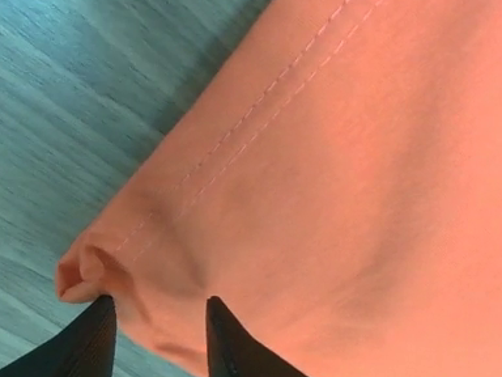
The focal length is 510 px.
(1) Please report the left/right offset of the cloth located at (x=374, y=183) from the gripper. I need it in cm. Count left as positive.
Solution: -5.8
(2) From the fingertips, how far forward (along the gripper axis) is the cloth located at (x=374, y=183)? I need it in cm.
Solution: 1.6
